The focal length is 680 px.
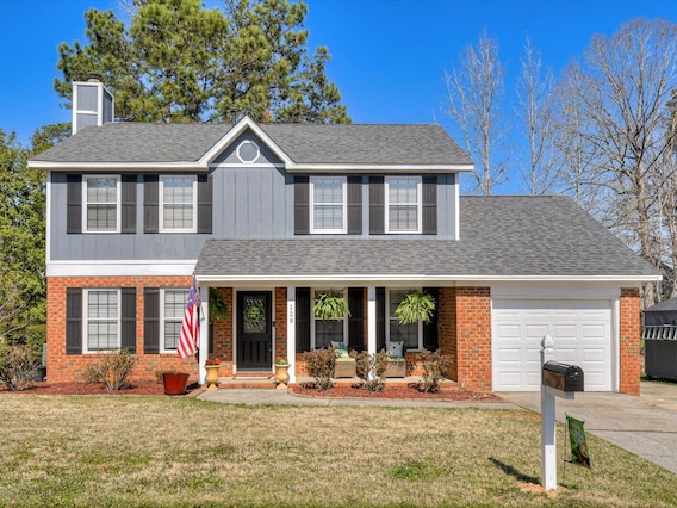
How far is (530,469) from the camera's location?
8288 millimetres

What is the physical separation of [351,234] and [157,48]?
16622mm

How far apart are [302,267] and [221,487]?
8958mm

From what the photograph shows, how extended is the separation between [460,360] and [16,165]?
59.7ft

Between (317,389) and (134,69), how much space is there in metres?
21.4

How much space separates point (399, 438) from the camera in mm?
10041

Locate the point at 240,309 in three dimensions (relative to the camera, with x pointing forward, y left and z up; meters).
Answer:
(17.21, 2.50, -1.41)

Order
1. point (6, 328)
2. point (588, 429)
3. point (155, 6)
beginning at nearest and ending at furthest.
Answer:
point (588, 429), point (6, 328), point (155, 6)

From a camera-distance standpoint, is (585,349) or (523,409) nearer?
(523,409)

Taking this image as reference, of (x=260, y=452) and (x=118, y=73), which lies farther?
(x=118, y=73)

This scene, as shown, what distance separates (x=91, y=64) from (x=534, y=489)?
29.3 metres

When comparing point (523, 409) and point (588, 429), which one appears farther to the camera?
point (523, 409)

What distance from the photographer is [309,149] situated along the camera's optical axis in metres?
18.6

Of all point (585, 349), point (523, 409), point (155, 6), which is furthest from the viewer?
point (155, 6)

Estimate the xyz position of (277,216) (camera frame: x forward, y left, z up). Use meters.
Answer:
(17.76, 1.61, 0.99)

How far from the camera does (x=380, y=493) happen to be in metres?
7.25

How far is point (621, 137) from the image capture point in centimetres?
2969

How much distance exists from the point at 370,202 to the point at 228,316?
473 centimetres

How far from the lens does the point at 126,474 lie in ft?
26.0

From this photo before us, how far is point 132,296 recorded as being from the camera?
17.0 meters

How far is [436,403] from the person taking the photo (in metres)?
13.7

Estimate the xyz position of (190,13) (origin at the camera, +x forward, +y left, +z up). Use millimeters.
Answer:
(30173, 6619, 10713)

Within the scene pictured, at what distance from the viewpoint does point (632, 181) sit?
29643mm
